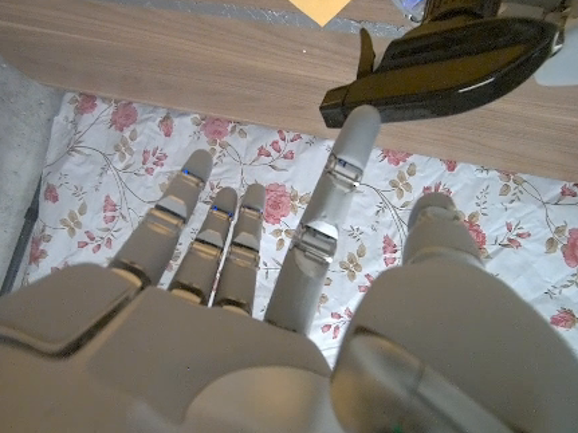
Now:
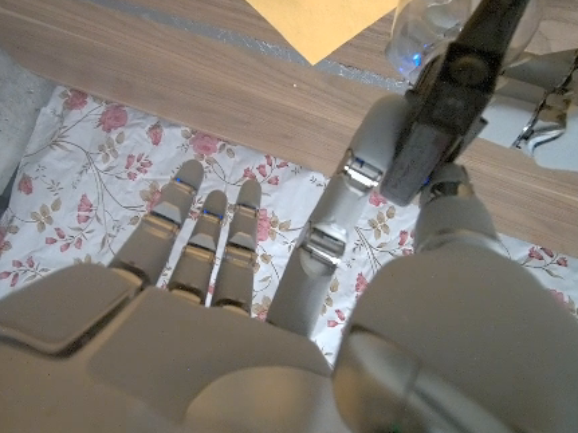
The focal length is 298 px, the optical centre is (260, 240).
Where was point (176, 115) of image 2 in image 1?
[185, 104]
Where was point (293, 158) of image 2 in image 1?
[306, 129]
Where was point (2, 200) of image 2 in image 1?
[31, 212]
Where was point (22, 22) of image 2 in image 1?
[26, 32]
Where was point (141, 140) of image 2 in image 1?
[153, 134]
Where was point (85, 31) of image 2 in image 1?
[89, 31]
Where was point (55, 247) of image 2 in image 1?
[87, 249]
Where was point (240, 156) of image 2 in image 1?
[252, 135]
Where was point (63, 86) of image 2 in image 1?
[72, 92]
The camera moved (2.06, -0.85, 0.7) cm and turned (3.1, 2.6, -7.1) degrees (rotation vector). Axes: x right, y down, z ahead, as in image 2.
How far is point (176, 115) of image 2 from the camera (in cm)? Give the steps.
Same point in image 1: (185, 104)
Lens distortion: small, but non-square pixels can throw off triangulation
Estimated depth: about 59.7 cm
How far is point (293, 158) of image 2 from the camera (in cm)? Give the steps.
Same point in image 1: (306, 129)
Lens distortion: small, but non-square pixels can throw off triangulation
Estimated depth: about 59.5 cm
